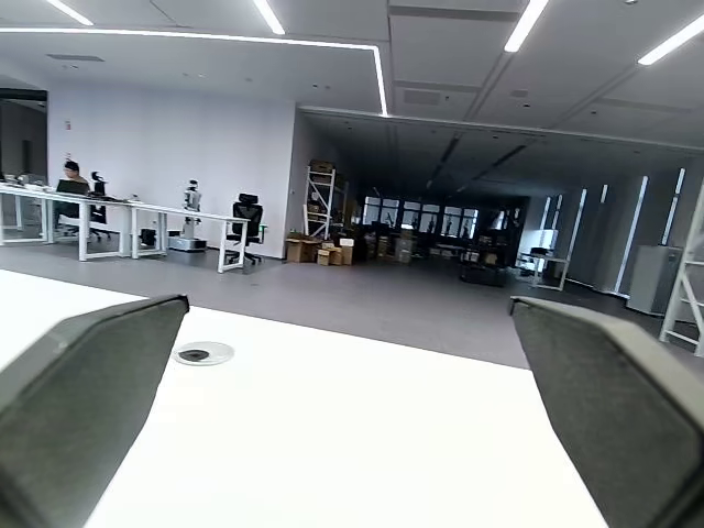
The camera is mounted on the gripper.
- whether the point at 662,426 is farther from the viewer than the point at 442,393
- no
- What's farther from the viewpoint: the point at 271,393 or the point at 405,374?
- The point at 405,374 lies farther out.
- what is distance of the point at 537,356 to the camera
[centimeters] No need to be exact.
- I'd say 8 cm.
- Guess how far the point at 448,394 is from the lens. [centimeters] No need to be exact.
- I'd say 33 cm.
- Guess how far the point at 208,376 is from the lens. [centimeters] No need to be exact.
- Maybe 30 cm.
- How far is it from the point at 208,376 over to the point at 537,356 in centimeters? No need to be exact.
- Roughly 29 cm.
